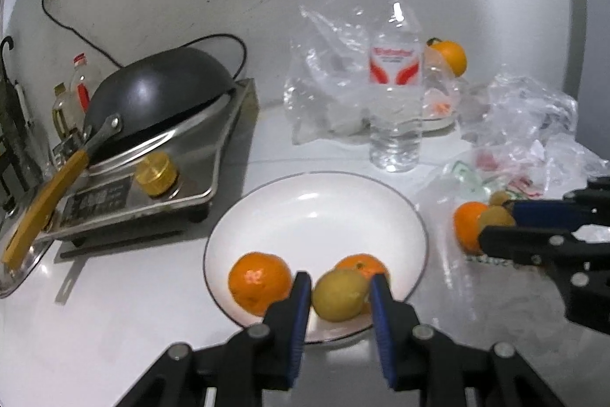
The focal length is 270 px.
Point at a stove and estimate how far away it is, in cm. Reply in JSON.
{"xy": [107, 210], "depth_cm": 19.9}
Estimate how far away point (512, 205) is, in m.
0.14
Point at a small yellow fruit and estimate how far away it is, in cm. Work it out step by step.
Location: (339, 296)
Endpoints: (330, 321), (348, 269)
Apparent size = sqrt((348 - 330)**2 + (321 - 269)**2) = 55 px
Physical size ~ 2.4 cm
Distance from the camera = focal length * physical size / apparent size = 270 * 2.4 / 55 = 11.8 cm
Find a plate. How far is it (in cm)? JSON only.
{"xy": [312, 218], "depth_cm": 26.1}
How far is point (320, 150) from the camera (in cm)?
38.5
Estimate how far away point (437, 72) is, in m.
0.37
